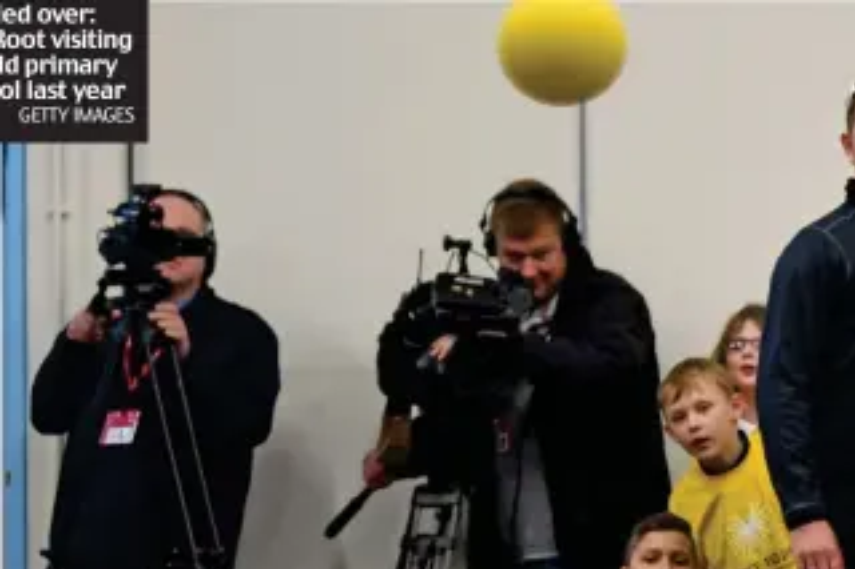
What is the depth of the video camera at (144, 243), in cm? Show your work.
Edge pixels: (140, 184), (140, 314)
Physical span ≈ 29.5 cm
Span in pixels = 314 − 184 = 130 px
Focal length ≈ 6100 px
Distance = focal length × physical span / span in pixels = 6100 × 29.5 / 130 = 1384.2 cm
